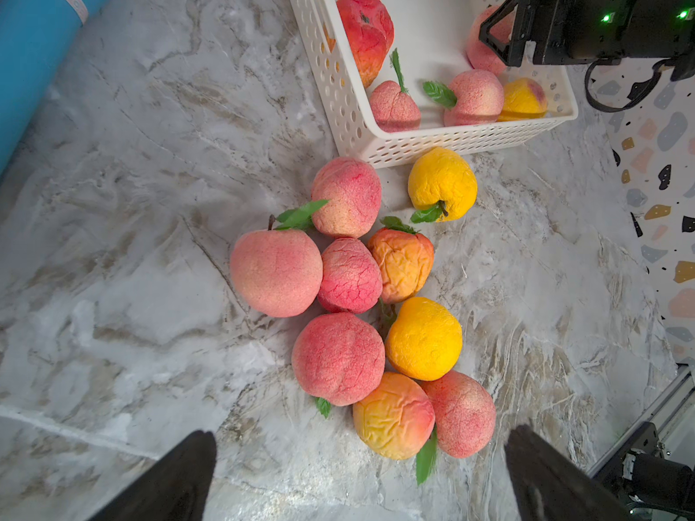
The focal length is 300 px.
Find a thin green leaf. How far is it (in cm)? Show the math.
Pixel: (437, 91)
Opposite edges: (424, 82), (456, 104)
Apparent size = sqrt((456 - 424)**2 + (104 - 82)**2) = 39 px
Physical size ~ 4.6 cm
Distance = focal length * physical size / apparent size = 300 * 4.6 / 39 = 35.4 cm
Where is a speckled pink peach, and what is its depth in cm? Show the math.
Pixel: (346, 182)
Opposite edges: (311, 197), (381, 197)
Apparent size = 381 - 311 = 70 px
Physical size ~ 6.0 cm
Distance = focal length * physical size / apparent size = 300 * 6.0 / 70 = 25.7 cm
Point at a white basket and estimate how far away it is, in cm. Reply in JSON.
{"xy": [431, 23], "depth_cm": 40.8}
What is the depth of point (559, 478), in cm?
7.1
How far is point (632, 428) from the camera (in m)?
0.488
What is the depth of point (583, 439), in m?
0.427
